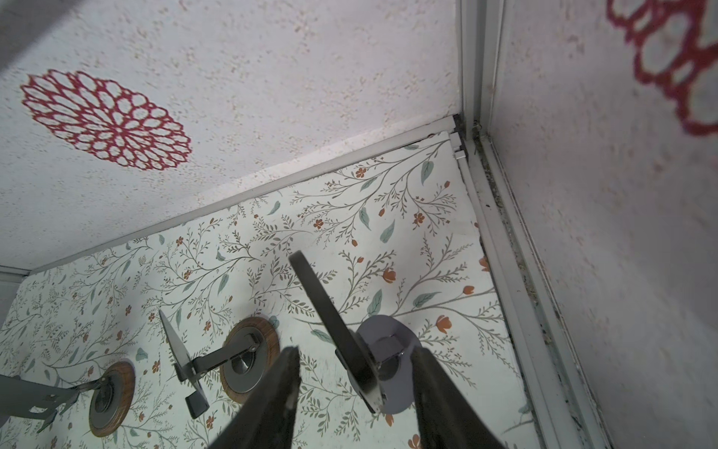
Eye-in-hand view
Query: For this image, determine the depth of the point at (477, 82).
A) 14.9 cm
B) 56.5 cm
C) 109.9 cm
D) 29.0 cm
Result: D)
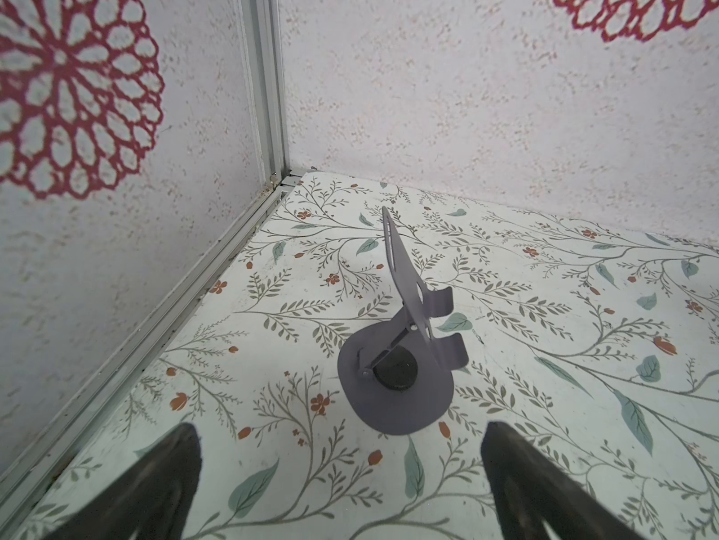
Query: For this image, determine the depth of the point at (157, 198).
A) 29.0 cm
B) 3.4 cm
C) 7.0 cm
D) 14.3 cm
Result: A)
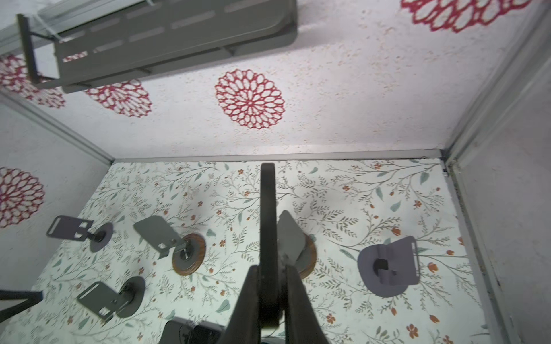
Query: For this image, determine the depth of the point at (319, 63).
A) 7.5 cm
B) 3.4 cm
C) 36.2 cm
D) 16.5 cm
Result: C)
